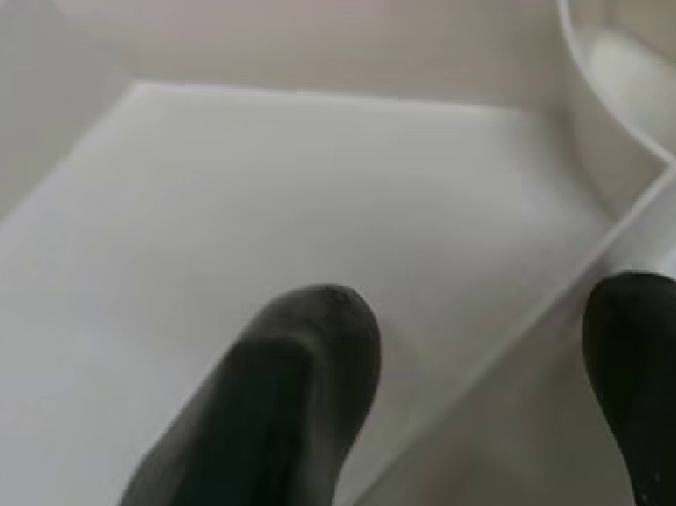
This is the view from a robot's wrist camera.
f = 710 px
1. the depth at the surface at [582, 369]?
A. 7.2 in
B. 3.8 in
B.
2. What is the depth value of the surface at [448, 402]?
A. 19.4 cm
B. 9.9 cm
B.
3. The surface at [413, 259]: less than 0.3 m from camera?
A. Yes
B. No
A.
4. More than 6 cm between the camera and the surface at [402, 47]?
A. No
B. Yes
B.
